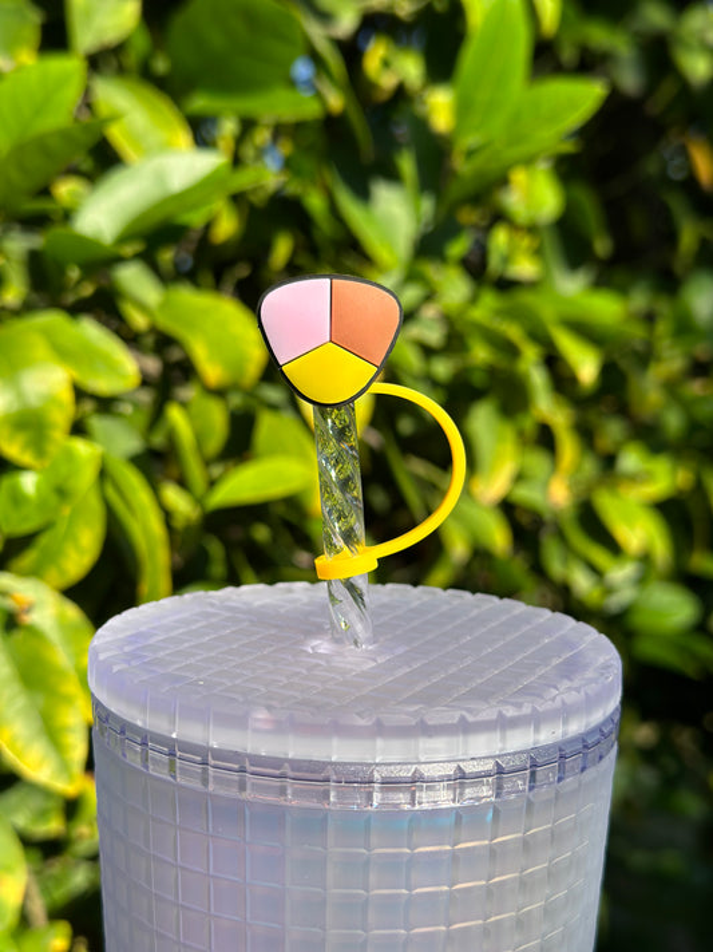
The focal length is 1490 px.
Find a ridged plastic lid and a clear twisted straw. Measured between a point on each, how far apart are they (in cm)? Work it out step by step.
Ridged plastic lid: at (351, 688), depth ≈ 27.5 cm
Clear twisted straw: at (341, 518), depth ≈ 30.2 cm
Offset across the image ≈ 3.1 cm
Depth offset = 30.2 - 27.5 = 2.7 cm
Distance = √(offset across the image² + depth offset²) = √(3.1² + 2.7²) = 4.1 cm
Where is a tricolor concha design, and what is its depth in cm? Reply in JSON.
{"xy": [329, 334], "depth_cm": 27.7}
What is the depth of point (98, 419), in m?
0.383
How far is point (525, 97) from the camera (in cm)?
41.8
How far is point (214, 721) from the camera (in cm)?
26.3
